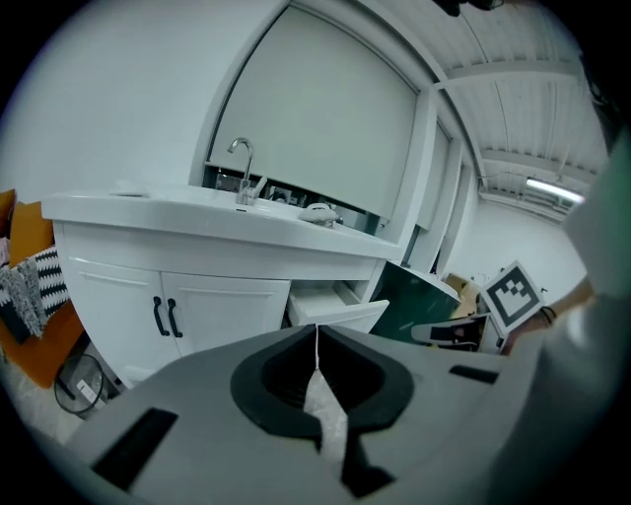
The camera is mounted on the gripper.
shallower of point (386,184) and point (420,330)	point (420,330)
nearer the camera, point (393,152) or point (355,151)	point (355,151)
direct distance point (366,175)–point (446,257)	2.471 meters
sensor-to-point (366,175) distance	1.165 meters
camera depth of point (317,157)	0.950 meters
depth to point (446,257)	2.313 meters
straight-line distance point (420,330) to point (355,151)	1.280 meters
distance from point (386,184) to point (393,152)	0.349 meters
